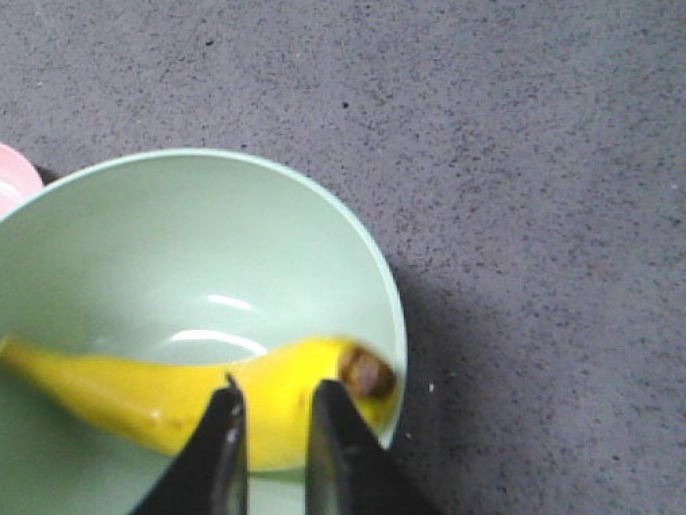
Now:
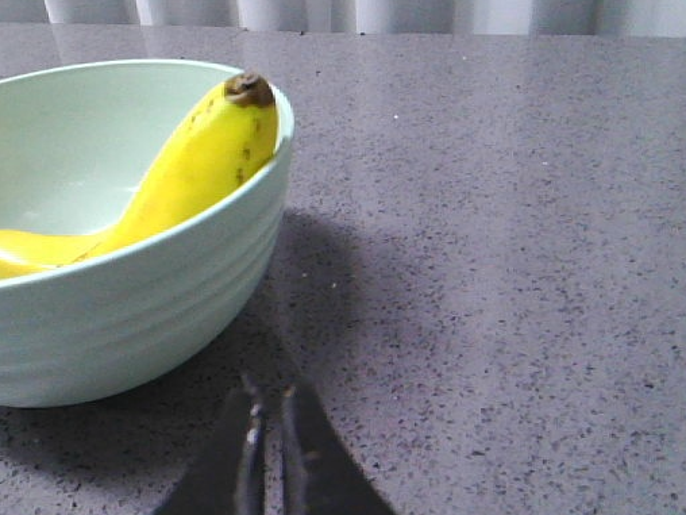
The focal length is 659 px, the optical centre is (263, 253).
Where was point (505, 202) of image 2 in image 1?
[624, 255]
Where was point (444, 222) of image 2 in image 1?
[553, 288]
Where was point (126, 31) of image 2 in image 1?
out of view
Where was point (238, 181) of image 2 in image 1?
hidden
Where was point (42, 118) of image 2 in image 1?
[104, 212]
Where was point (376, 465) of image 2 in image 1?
out of view
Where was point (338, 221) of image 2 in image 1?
[430, 278]
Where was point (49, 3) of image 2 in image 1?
out of view
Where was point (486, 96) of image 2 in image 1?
[604, 50]
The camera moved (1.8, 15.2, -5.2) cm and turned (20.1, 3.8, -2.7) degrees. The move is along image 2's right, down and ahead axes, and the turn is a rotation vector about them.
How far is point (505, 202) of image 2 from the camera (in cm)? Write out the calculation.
In image 1: (624, 255)
Lens distortion: small
Without the rotation = (624, 255) rotated by (-20.1, -3.8, 2.7) degrees = (585, 509)
Disparity in y = 509 - 202 = 307 px
Pixels from centre = 509 - 253 = 256 px
Depth = (focal length · move down - pixels from centre · move ahead) / disparity = (659 · 15.2 - 256 · (-5.2)) / 307 = (10016.8 - (-1331.2)) / 307 = 11348 / 307 = 37.0 cm
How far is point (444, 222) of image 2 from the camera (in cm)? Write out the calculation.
In image 1: (553, 288)
Lens distortion: small
Without the rotation = (553, 288) rotated by (-20.1, -3.8, 2.7) degrees = (517, 544)
Disparity in y = 544 - 222 = 322 px
Pixels from centre = 544 - 253 = 291 px
Depth = (focal length · move down - pixels from centre · move ahead) / disparity = (659 · 15.2 - 291 · (-5.2)) / 322 = (10016.8 - (-1513.2)) / 322 = 11530 / 322 = 35.8 cm
